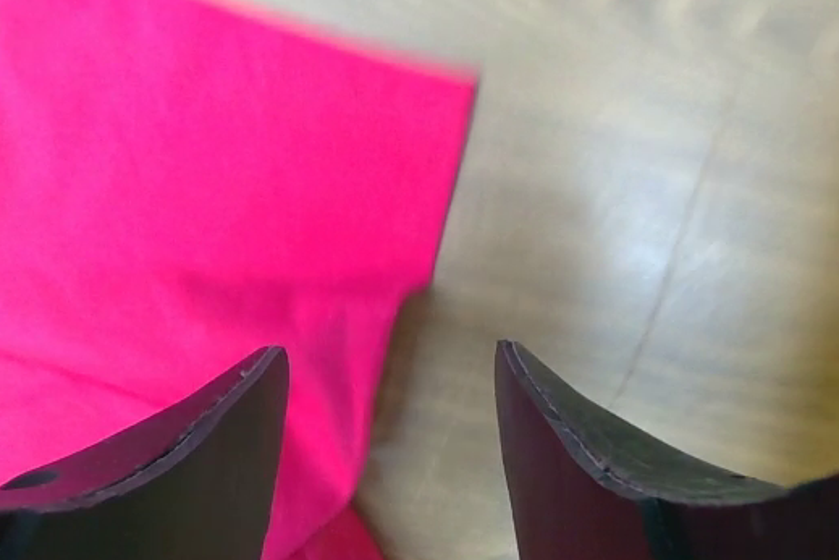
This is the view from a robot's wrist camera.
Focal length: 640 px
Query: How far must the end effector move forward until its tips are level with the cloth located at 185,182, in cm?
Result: In the pointing direction, the distance still to close between the jaws and the cloth located at 185,182 is 8.0 cm.
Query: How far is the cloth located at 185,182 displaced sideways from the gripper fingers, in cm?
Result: The left/right displacement of the cloth located at 185,182 relative to the tool tip is 7.0 cm left.
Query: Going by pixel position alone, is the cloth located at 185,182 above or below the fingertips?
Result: In the 2D image, the cloth located at 185,182 is above the fingertips.
